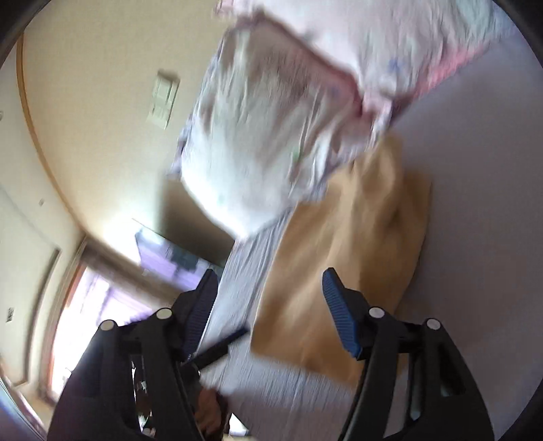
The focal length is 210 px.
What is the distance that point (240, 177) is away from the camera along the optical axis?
44.4 cm

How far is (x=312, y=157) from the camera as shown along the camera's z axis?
357 millimetres

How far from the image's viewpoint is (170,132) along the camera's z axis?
1.903 ft

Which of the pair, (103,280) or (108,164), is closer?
(108,164)

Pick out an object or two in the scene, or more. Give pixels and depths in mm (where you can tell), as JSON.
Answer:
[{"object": "pillows", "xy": [272, 136], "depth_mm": 358}, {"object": "tan cloth", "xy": [356, 258]}]

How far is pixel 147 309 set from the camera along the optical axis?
9.262ft

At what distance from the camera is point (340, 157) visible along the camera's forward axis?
0.331 metres

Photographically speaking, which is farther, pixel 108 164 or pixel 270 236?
pixel 108 164

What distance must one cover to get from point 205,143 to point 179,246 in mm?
901

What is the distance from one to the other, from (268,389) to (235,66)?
51.9 centimetres

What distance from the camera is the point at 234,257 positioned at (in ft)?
2.219

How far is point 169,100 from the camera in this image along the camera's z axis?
1.596 feet

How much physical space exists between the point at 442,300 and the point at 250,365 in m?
0.292

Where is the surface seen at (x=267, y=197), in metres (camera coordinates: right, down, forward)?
(-0.009, -0.057, 0.460)

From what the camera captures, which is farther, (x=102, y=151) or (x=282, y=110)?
(x=102, y=151)

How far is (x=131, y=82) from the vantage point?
0.433 m

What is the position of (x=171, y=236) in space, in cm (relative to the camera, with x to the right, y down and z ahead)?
(-58.7, 7.9, 113.3)

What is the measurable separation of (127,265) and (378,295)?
346.3 cm
